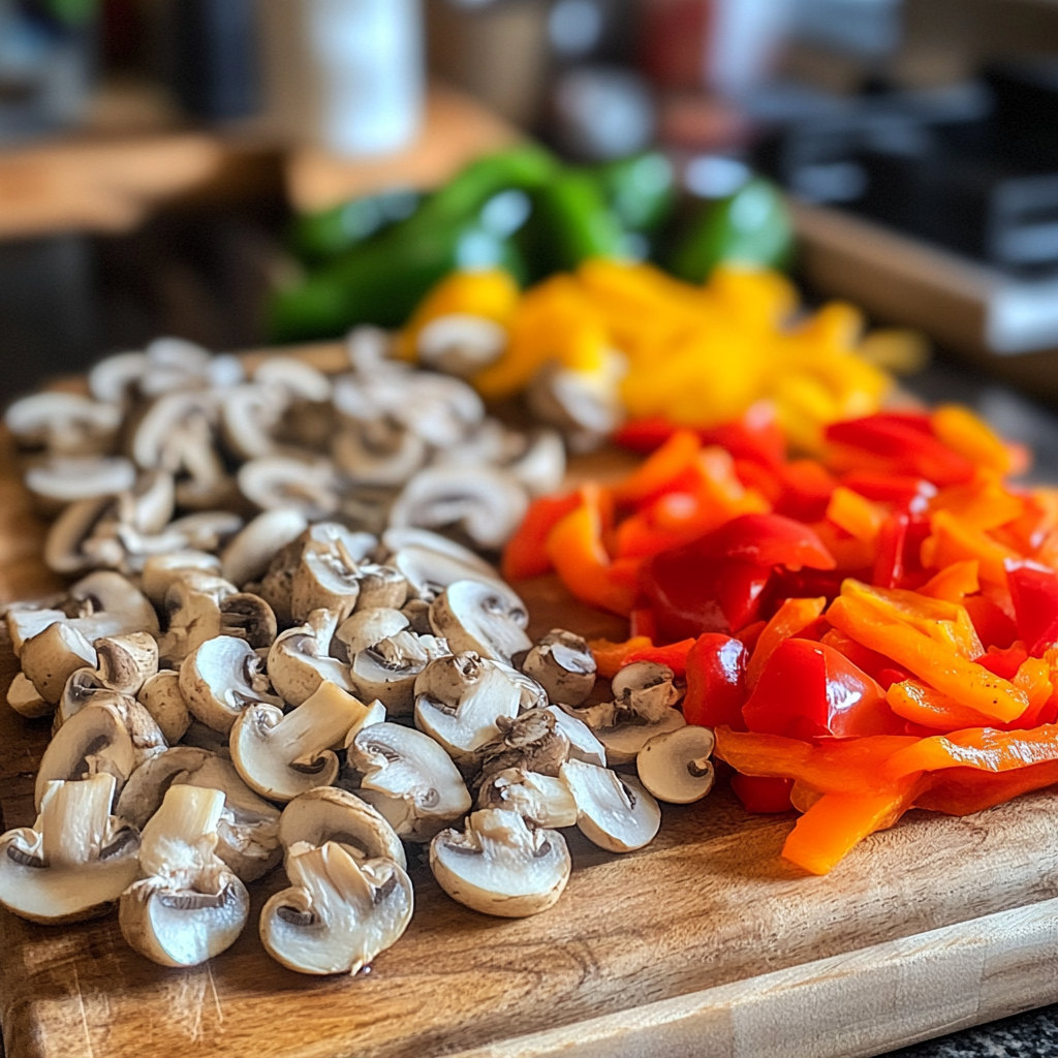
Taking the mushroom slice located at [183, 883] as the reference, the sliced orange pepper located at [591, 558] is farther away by 5.6 inches.
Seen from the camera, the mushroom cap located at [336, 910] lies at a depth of 19.1 inches.
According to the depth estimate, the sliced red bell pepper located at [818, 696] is 20.5 inches from the camera.
